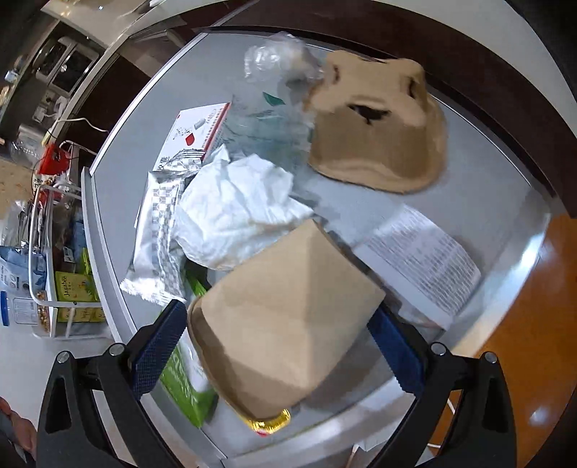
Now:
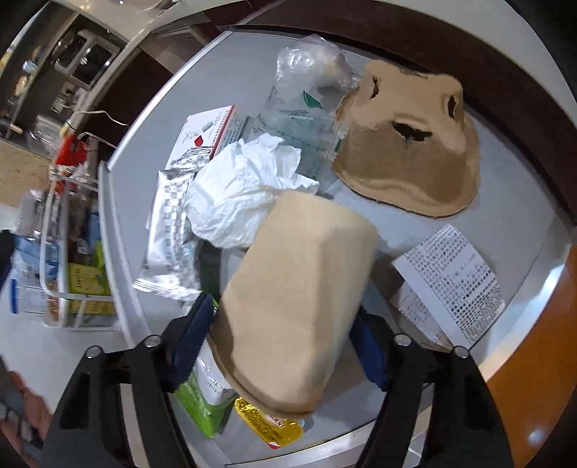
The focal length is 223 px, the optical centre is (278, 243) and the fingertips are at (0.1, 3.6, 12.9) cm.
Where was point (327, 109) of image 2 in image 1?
[294, 101]
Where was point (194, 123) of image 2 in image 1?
[186, 119]
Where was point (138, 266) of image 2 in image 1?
[124, 268]
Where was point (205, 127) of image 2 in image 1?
[197, 124]
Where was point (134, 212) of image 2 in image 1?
[120, 215]
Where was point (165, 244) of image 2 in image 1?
[151, 249]
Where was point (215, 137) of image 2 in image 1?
[207, 137]
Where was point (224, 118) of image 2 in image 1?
[217, 116]
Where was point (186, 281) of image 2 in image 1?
[171, 288]
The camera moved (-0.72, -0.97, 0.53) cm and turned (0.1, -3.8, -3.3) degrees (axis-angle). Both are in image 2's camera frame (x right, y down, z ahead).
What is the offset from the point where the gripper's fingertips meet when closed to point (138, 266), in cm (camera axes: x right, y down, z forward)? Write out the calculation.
Match in image 1: (124, 268)
Lens distortion: too large to triangulate
Estimated depth ≈ 21.6 cm
Right of the camera ≈ -15.9 cm
Down from the camera ≈ 2.7 cm
From the fingertips = (right, down, depth) - fingertips = (-15.9, 2.7, 21.6) - (0.1, 3.6, 12.9) = (-16.0, -0.9, 8.7) cm
Between the fingers? no
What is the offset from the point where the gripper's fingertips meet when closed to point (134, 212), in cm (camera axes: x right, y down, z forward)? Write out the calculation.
Match in image 1: (120, 215)
Lens distortion: too large to triangulate
Estimated depth ≈ 24.2 cm
Right of the camera ≈ -18.6 cm
Down from the camera ≈ -4.0 cm
From the fingertips = (right, down, depth) - fingertips = (-18.6, -4.0, 24.2) - (0.1, 3.6, 12.9) = (-18.7, -7.6, 11.3) cm
Between the fingers? no
